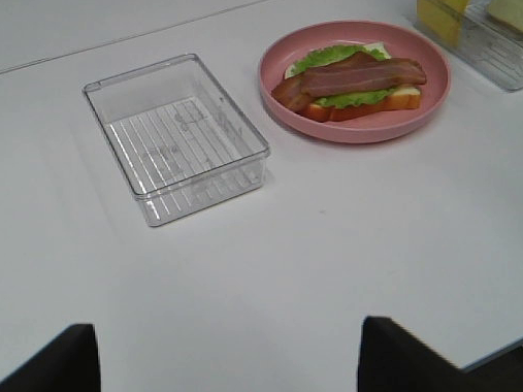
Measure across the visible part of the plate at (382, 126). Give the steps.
Physical size ~ 20.5 cm
Opposite edges: (259, 82), (450, 82)
Size in pixels = 450 - 259 = 191 px
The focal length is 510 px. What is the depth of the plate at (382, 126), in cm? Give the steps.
Distance = focal length * physical size / size in pixels = 510 * 20.5 / 191 = 54.7 cm
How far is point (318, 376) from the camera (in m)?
0.371
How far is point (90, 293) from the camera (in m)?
0.430
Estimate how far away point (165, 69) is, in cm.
57.3
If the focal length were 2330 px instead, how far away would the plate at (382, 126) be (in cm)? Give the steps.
Distance = focal length * physical size / size in pixels = 2330 * 20.5 / 191 = 250.1 cm
